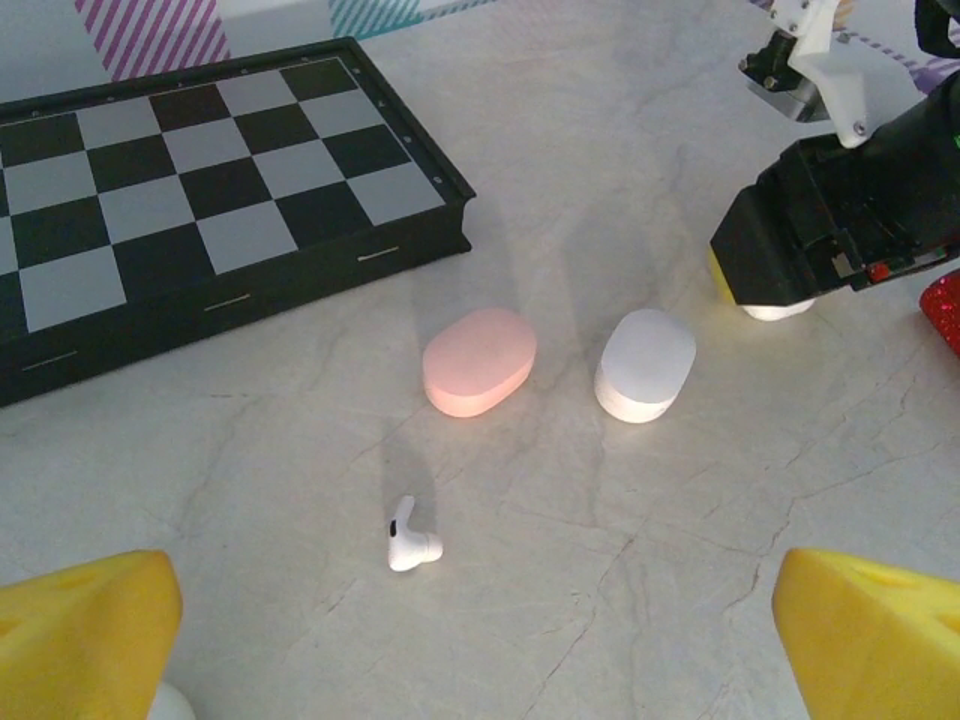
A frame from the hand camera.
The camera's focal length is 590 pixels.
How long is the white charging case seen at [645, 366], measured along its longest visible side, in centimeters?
At full length, the white charging case seen at [645, 366] measures close to 5.7cm.
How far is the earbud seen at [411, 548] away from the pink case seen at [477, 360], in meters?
distance from the earbud seen at [411, 548] to the pink case seen at [477, 360] is roughly 0.089m
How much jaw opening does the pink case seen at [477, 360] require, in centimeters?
Measured across, the pink case seen at [477, 360] comes to 5.9cm.
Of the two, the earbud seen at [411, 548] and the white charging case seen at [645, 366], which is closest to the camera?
Checking the earbud seen at [411, 548] against the white charging case seen at [645, 366], the one with less depth is the earbud.
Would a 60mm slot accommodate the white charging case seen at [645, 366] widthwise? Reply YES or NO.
YES
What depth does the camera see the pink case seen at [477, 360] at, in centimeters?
The pink case seen at [477, 360] has a depth from the camera of 27.4cm.
